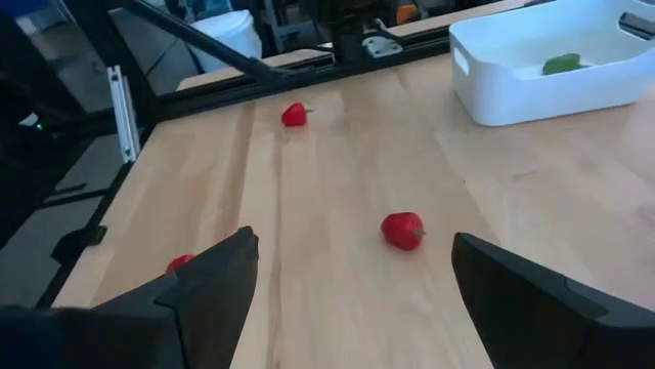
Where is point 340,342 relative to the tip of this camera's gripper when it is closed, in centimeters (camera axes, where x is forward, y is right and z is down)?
(12.8, -0.3, 9.4)

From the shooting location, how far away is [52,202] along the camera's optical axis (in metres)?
2.277

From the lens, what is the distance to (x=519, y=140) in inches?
14.02

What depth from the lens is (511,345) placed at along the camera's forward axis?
7.9 centimetres

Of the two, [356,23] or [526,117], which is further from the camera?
[356,23]

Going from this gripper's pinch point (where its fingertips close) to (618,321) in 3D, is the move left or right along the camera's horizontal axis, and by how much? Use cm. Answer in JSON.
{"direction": "right", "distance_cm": 4.0}

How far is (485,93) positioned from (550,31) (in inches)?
6.76

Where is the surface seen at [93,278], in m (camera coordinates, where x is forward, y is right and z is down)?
(0.337, -0.242, 0.094)

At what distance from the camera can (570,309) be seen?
0.206ft

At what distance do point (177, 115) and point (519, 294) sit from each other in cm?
61.4

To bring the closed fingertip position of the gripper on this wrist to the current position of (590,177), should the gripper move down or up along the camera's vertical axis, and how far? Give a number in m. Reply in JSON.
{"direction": "up", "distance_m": 0.026}

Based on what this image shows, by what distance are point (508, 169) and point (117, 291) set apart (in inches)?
15.70

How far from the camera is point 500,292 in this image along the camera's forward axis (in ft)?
0.270

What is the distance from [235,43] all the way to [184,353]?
2.189m

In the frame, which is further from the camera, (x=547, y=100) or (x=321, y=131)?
(x=321, y=131)

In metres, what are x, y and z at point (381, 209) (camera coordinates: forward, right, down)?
(0.325, 0.050, 0.023)

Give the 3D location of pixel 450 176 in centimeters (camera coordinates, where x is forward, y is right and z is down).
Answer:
(33.7, 12.2, -0.9)

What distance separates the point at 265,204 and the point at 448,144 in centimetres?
21.6

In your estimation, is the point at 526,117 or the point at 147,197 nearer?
the point at 526,117

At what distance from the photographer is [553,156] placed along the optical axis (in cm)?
32.9

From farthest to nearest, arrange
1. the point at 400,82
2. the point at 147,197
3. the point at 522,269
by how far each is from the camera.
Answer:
the point at 400,82, the point at 147,197, the point at 522,269

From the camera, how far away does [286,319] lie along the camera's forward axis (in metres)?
0.260

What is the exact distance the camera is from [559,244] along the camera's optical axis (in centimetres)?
25.8

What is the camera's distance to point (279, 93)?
0.572 meters

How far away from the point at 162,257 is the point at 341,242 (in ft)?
0.611

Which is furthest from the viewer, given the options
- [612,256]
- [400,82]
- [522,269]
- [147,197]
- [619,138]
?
[400,82]

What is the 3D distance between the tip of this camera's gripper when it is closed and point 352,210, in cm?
22.3
